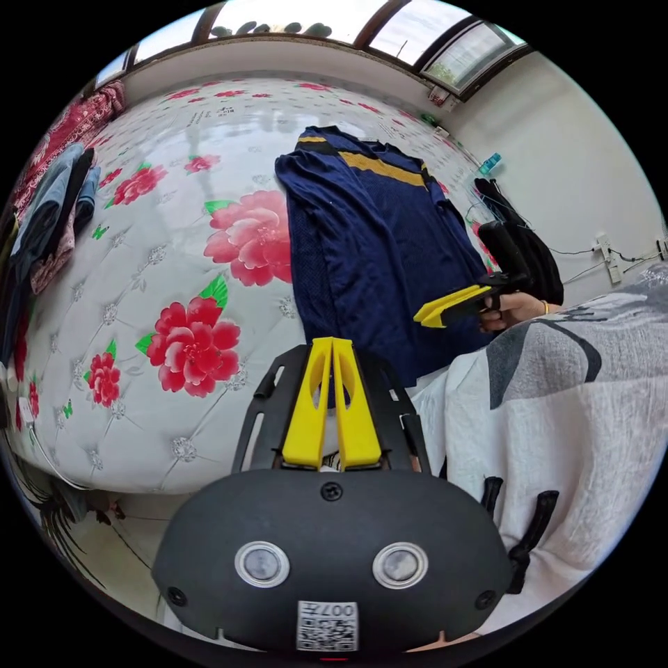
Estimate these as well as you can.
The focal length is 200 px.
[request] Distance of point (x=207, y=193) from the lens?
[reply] approx. 26.3 cm
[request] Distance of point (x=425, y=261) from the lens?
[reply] approx. 38.7 cm
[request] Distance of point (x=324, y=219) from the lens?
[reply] approx. 31.5 cm
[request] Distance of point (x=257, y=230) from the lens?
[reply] approx. 28.2 cm
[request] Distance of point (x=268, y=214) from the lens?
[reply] approx. 29.4 cm
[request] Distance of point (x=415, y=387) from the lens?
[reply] approx. 32.3 cm
